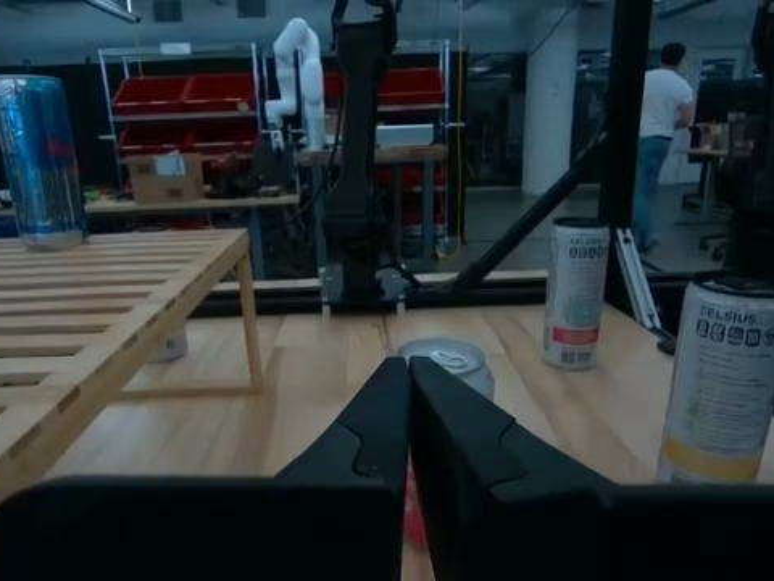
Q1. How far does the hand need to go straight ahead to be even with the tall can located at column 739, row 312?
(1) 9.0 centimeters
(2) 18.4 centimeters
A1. 2

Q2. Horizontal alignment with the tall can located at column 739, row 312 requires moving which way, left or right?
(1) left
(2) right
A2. 2

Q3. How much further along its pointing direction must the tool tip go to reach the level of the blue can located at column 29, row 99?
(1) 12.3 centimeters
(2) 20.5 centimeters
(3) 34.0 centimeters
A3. 3

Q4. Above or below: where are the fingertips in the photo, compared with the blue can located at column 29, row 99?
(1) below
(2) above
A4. 1

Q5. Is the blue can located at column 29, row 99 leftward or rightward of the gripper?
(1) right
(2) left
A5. 2

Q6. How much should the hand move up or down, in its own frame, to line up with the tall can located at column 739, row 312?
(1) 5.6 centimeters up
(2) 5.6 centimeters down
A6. 2

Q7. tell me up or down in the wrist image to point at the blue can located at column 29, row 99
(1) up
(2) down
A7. 1

